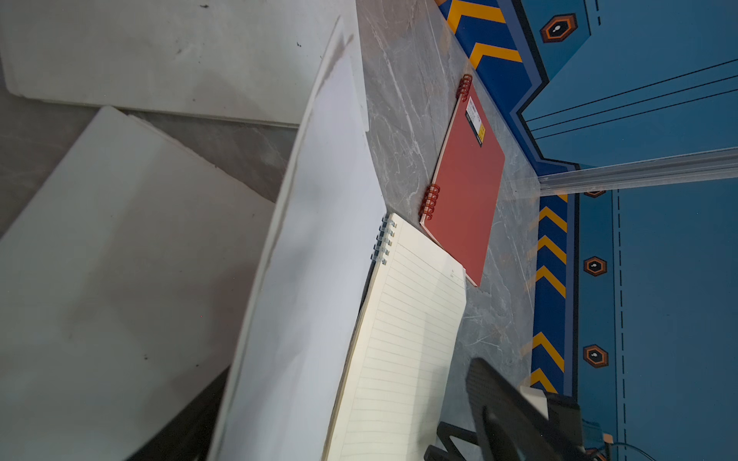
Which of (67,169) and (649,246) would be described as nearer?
(67,169)

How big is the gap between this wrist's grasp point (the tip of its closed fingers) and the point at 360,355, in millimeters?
158

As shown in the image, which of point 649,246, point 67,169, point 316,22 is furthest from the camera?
point 649,246

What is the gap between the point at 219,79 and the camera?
0.16m

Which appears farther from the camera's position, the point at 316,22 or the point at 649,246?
the point at 649,246

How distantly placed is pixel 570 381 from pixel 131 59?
2.857 ft

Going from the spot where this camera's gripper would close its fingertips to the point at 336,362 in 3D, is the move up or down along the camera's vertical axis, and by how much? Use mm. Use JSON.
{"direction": "down", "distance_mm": 53}

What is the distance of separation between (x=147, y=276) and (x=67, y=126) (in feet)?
0.25

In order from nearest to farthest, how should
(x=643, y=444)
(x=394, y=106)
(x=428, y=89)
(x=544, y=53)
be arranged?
1. (x=394, y=106)
2. (x=428, y=89)
3. (x=544, y=53)
4. (x=643, y=444)

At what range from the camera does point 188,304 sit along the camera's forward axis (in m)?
0.15

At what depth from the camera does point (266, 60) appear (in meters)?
0.18

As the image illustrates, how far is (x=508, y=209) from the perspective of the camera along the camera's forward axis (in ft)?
1.73

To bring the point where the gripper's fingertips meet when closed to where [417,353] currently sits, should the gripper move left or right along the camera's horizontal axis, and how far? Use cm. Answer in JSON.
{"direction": "right", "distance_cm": 6.6}

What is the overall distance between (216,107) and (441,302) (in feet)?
1.03

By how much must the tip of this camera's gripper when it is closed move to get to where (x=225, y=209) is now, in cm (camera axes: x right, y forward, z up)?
(-8.8, 7.3, 6.1)

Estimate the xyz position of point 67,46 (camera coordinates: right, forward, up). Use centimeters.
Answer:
(-13.8, 12.1, 8.0)

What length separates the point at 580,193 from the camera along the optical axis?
70.0 centimetres

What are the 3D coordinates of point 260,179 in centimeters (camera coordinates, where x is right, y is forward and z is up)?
(-7.2, 18.5, 3.2)

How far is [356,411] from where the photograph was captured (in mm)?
235

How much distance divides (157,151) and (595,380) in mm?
845

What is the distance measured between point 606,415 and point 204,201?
32.47 inches

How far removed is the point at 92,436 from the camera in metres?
0.12

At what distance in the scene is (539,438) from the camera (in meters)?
0.06

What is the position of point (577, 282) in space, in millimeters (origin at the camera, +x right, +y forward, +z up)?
(543, 645, -130)

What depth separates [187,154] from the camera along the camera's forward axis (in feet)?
0.51

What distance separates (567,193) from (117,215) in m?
0.92

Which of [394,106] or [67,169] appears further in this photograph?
[394,106]
